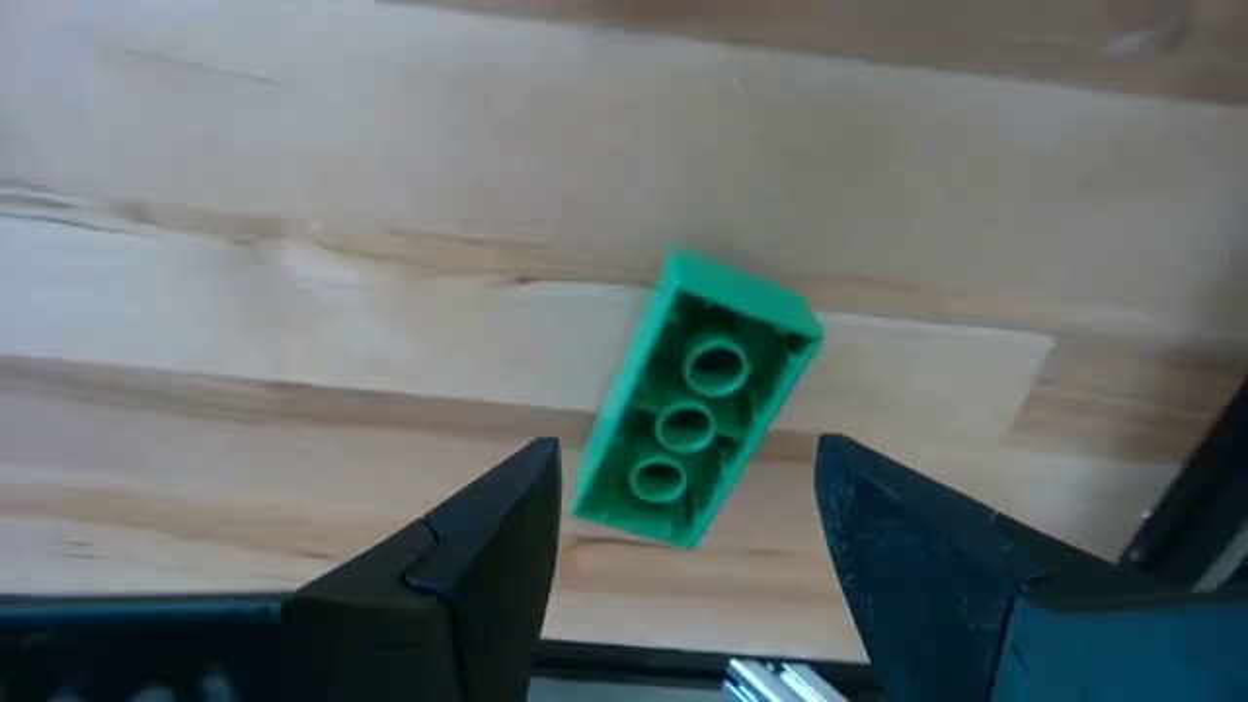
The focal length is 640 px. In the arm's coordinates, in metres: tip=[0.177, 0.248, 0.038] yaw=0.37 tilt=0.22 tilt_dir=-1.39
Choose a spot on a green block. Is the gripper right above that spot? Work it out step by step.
Green block: at (730, 334)
Where the gripper would land: (693, 367)
Error right in the image ≈ 0.008 m
Error up in the image ≈ 0.007 m
Image right, in the arm's axes = (cos(yaw), sin(yaw)) = (cos(0.37), sin(0.37)) = (0.932, 0.362)
Image up, in the arm's axes = (-sin(yaw), cos(yaw)) = (-0.362, 0.932)
Move = error right · image right + error up · image up = 0.008 · (0.932, 0.362) + 0.007 · (-0.362, 0.932) = (0.005, 0.009) m
Target = tip + move = (0.177, 0.248) + (0.005, 0.009) = (0.182, 0.257) m
Length of the move = √(0.005² + 0.009²) = 0.010 m
Lined up (within 0.02 m)? 0.010 < 0.02, so yes
